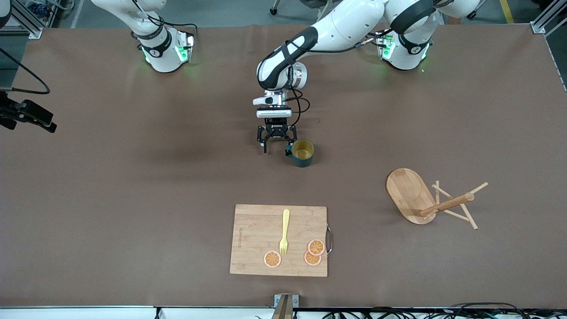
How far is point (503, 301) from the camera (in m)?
0.943
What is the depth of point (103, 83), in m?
1.278
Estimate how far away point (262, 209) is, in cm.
105.3
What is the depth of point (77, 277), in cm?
99.5
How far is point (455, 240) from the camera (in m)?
1.020
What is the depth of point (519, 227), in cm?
102.7
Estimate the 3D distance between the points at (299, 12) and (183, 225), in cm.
209.1
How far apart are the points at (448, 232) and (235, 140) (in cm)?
85.8
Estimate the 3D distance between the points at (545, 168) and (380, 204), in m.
0.645
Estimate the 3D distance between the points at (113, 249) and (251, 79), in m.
0.845
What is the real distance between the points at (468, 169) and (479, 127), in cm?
19.6
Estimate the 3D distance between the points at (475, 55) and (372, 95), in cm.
52.2
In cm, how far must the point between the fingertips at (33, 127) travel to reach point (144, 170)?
48.1
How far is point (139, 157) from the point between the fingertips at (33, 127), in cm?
48.9
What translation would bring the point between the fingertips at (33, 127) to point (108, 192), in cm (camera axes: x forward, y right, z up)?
43.7, -9.2, -19.9
